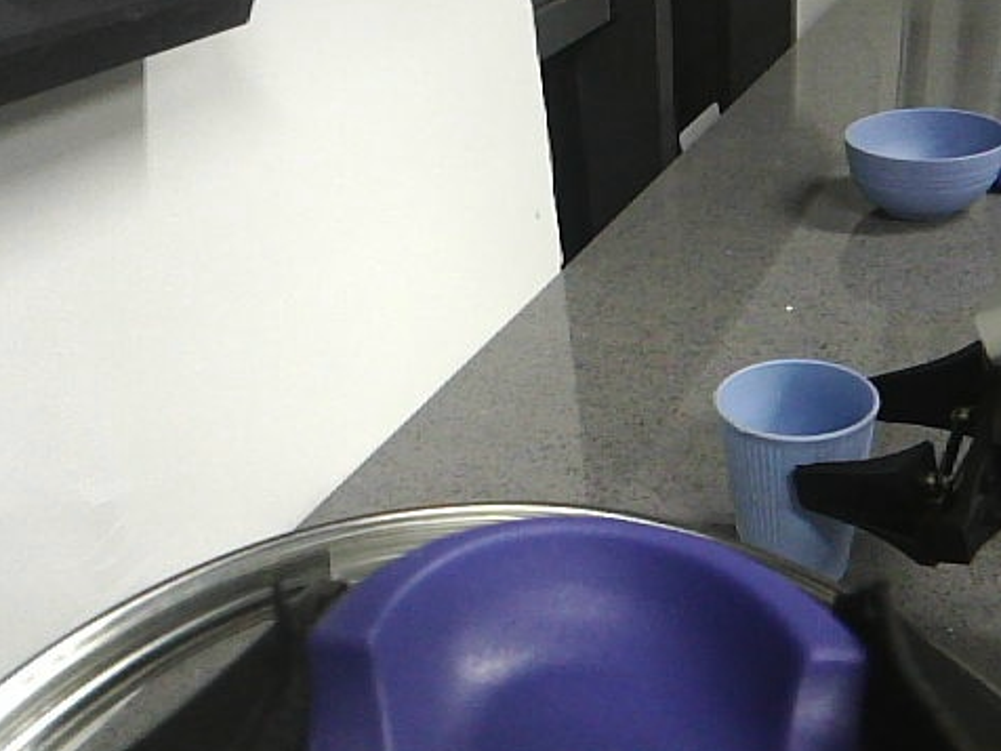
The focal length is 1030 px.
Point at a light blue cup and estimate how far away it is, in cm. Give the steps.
Location: (793, 413)
Edge pixels: (767, 549), (805, 361)
Size in pixels = sqrt((805 - 767)^2 + (549 - 361)^2) = 192 px
True size: about 9.9 cm
Distance = focal length * true size / size in pixels = 1030 * 9.9 / 192 = 53.1 cm
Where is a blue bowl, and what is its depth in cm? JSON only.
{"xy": [928, 186], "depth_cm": 88.1}
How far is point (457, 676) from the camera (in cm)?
9.7
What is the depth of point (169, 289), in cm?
52.2
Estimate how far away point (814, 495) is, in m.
0.480
